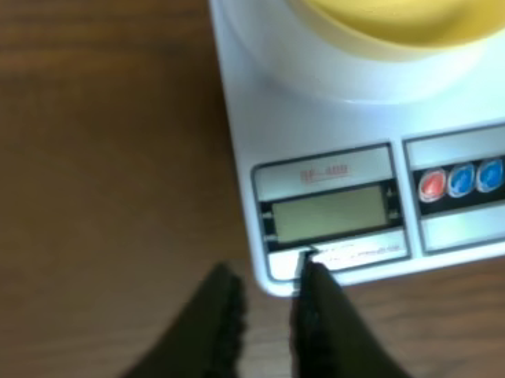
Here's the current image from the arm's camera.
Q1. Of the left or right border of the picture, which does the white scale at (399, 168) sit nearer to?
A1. right

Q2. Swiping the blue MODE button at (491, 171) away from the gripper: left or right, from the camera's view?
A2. right

